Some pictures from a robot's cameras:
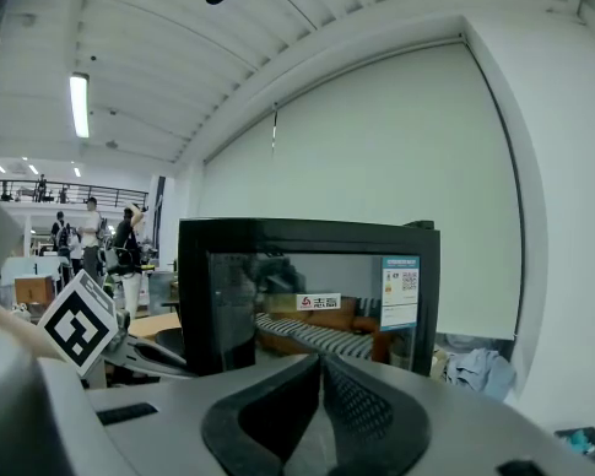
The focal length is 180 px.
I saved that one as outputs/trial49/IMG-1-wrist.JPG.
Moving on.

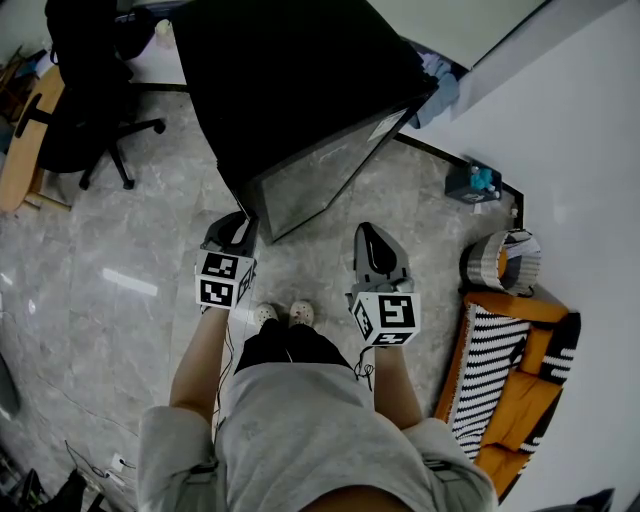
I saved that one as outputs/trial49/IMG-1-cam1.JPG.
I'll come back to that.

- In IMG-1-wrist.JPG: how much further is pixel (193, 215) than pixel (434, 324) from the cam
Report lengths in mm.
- 2684 mm, approximately.
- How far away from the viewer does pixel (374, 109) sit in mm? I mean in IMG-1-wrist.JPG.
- That's 1098 mm.
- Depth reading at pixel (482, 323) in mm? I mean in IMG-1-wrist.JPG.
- Around 591 mm.
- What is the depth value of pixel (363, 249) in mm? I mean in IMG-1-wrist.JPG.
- Estimated at 251 mm.
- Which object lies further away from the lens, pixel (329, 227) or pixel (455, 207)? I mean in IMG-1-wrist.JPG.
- Pixel (455, 207) is further.
